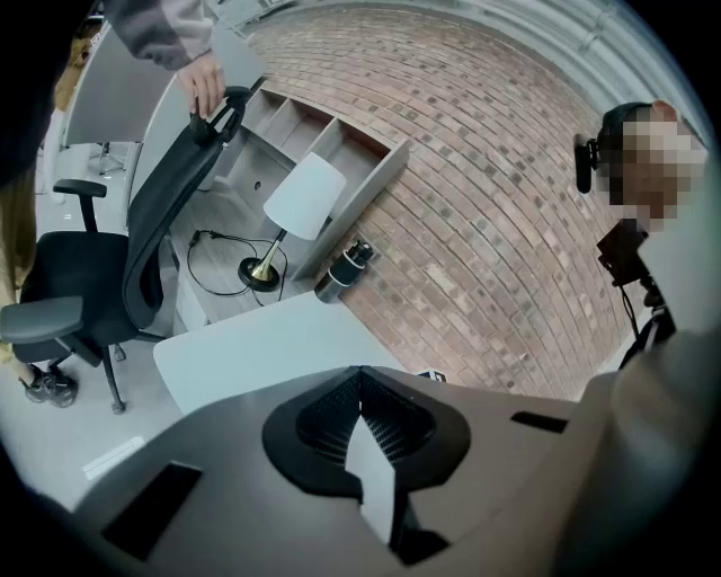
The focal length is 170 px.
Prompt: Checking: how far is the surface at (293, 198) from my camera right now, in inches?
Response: The surface at (293, 198) sits about 13.3 in away.

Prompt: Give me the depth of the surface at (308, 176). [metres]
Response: Roughly 0.325 m.

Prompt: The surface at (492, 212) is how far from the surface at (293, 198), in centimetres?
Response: Somewhere around 62.2 cm.

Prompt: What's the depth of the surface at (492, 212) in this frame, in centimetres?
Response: I'd estimate 47.0 cm.

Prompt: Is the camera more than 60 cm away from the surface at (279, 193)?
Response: no

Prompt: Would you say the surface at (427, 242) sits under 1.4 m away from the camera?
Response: yes

